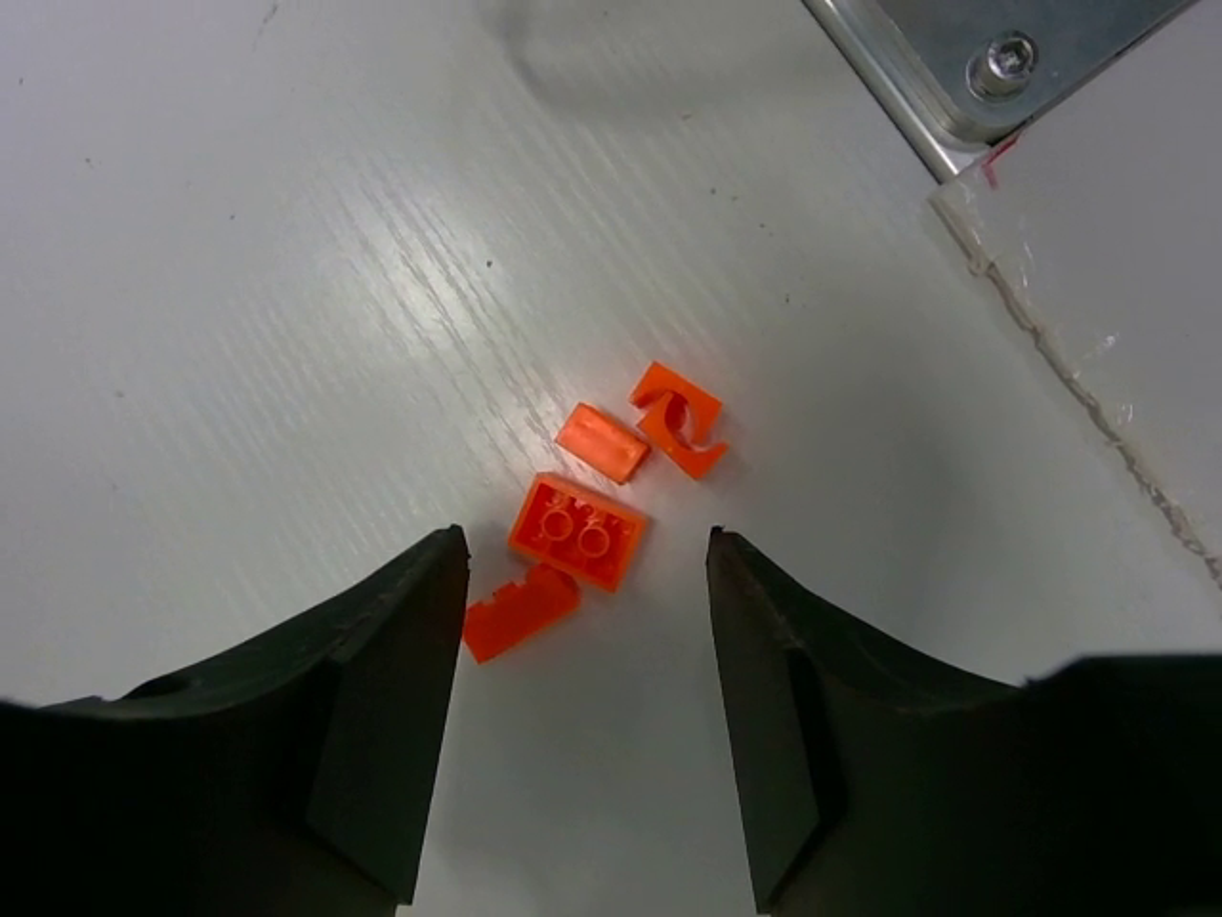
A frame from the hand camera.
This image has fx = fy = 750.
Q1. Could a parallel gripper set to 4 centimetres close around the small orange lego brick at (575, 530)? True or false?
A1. True.

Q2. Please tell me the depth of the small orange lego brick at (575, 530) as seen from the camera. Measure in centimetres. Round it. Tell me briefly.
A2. The distance from the camera to the small orange lego brick at (575, 530) is 15 centimetres.

